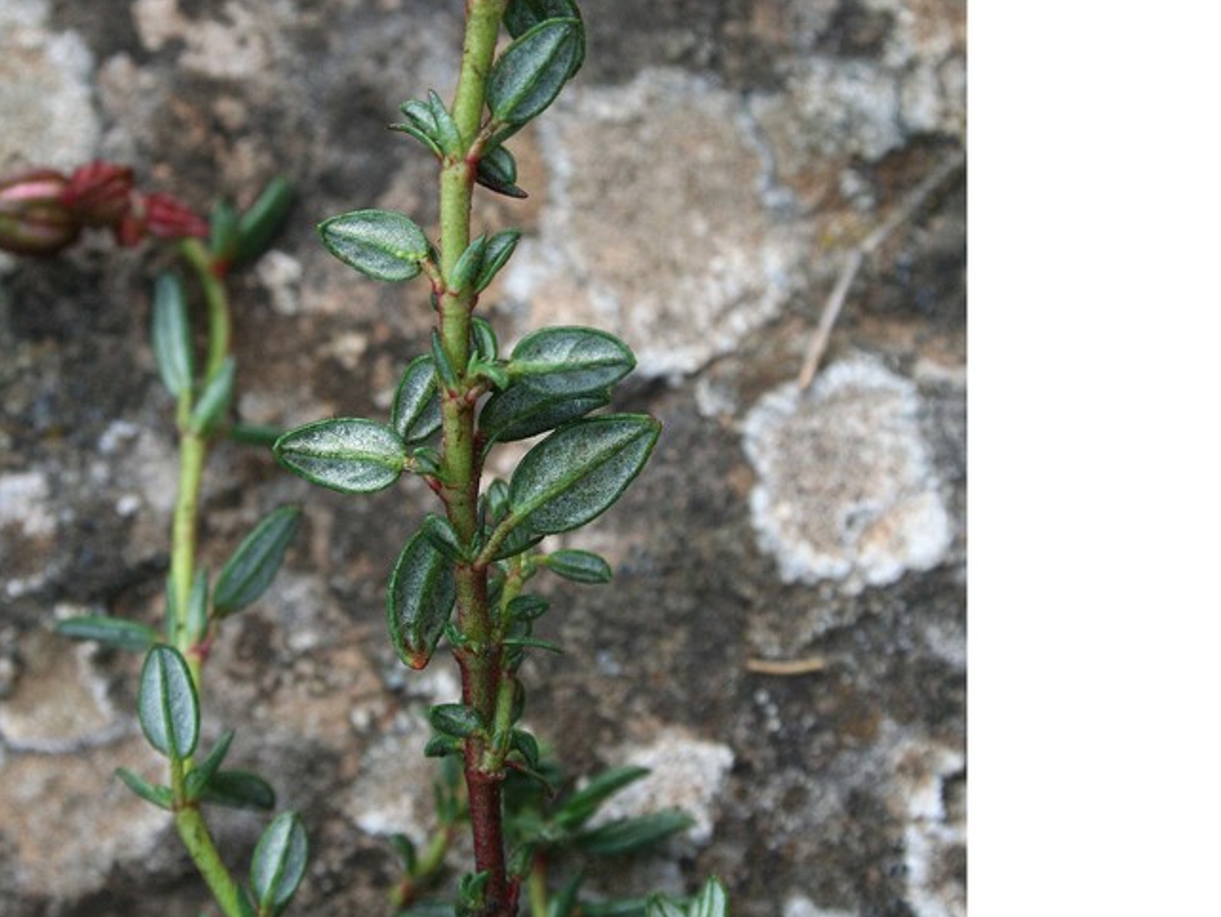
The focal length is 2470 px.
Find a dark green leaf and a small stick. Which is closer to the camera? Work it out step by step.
Dark green leaf: pixel (581, 470), depth ≈ 17.8 cm
Small stick: pixel (864, 253), depth ≈ 22.9 cm
Compare the depths: 17.8 < 22.9
Closer: dark green leaf
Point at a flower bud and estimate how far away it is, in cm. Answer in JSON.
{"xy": [23, 214], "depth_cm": 21.9}
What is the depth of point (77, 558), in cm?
22.2
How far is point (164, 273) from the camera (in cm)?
22.5
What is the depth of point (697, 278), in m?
0.23
